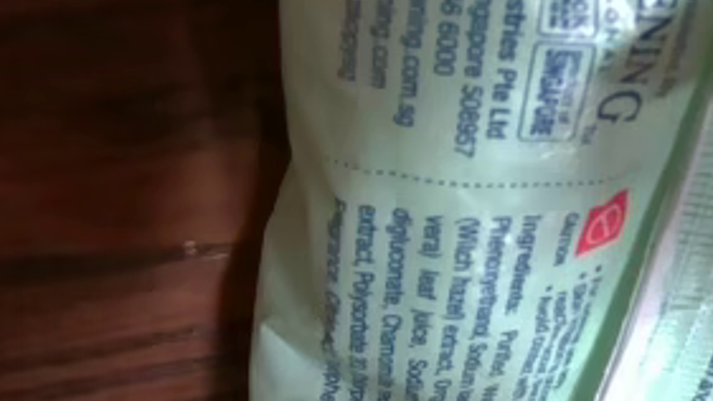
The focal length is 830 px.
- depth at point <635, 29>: 2.9 in
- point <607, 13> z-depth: 2.8 in
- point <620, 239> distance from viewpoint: 3.4 in
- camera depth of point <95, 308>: 3.2 in
